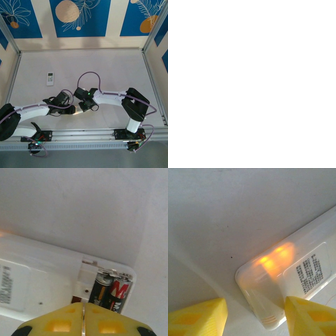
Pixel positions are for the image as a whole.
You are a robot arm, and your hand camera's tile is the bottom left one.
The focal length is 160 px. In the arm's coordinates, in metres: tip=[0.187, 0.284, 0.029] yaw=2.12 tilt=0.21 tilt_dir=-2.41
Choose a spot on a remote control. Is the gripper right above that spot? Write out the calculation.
Remote control: at (35, 274)
Going straight down, the gripper lands at: (85, 296)
Offset right in the image ≈ -0.028 m
Offset up in the image ≈ 0.024 m
Image right, in the arm's axes = (cos(yaw), sin(yaw)) = (cos(2.12), sin(2.12)) = (-0.522, 0.853)
Image up, in the arm's axes = (-sin(yaw), cos(yaw)) = (-0.853, -0.522)
Move = offset right × image right + offset up × image up = -0.028 × (-0.522, 0.853) + 0.024 × (-0.853, -0.522) = (-0.006, -0.036) m
Target = tip + move = (0.187, 0.284) + (-0.006, -0.036) = (0.181, 0.248) m
Length of the move = √((-0.006)² + (-0.036)²) = 0.036 m
Lined up (within 0.02 m)? 0.036 ≥ 0.02, so no
